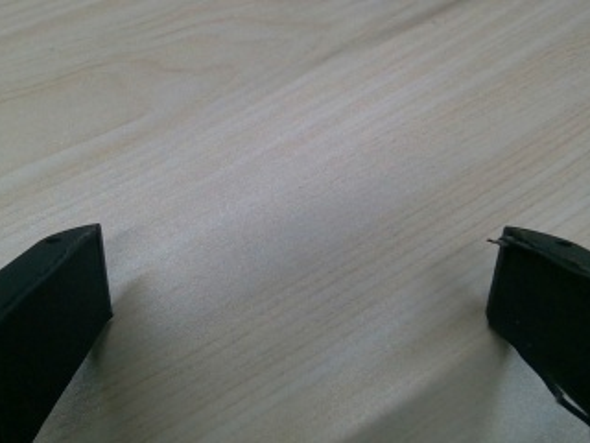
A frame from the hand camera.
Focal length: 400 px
Would the point at x=530, y=30 be farther from the viewpoint than the point at x=554, y=224? Reply YES or NO.
=> YES
Give the 3D distance separating the point at x=314, y=242 and the point at x=205, y=150. (in centimeters)
=> ~4.4 cm
Can you tell me whether the point at x=402, y=96 or the point at x=314, y=242 is closer to the camera?
=> The point at x=314, y=242
What depth does the camera see the point at x=310, y=72 at? (in centimeters)
=> ~13.6 cm
Distance of the point at x=205, y=150 from the lens? (in centimeters)
=> ~12.0 cm
Find the distance between the point at x=550, y=336 and the camera. (in centimeters)
=> ~7.3 cm
